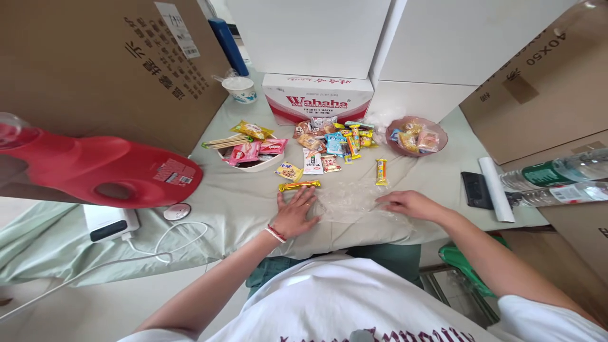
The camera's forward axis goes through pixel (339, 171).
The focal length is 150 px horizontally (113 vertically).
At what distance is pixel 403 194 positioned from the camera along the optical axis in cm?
35.1

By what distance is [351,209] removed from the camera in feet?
1.422

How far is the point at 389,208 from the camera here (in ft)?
1.230

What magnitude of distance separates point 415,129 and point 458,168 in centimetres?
26.2

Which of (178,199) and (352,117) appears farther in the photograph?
(352,117)

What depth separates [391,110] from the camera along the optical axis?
0.547m

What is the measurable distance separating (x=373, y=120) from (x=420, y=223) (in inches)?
18.77

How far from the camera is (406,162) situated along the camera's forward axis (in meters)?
0.552

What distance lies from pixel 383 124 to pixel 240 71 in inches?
30.45

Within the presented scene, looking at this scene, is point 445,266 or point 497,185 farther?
point 445,266

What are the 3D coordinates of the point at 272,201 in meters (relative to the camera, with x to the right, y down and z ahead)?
(-0.194, 0.115, 0.434)

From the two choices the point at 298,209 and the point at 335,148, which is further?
the point at 335,148

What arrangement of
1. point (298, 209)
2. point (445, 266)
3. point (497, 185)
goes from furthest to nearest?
1. point (445, 266)
2. point (497, 185)
3. point (298, 209)

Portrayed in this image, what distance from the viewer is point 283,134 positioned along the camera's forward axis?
0.569 metres

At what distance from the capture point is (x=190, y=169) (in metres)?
0.403

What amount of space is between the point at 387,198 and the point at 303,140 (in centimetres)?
36.9

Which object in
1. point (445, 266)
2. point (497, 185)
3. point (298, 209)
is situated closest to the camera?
point (298, 209)

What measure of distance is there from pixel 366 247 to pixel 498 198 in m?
0.471

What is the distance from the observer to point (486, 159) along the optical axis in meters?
0.571

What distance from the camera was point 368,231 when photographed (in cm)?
41.4

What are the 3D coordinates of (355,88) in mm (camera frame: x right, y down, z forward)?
(49, -338, 466)

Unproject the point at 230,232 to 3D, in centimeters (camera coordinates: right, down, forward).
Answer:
(-28.0, 20.7, 38.6)

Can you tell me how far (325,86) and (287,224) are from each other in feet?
1.723
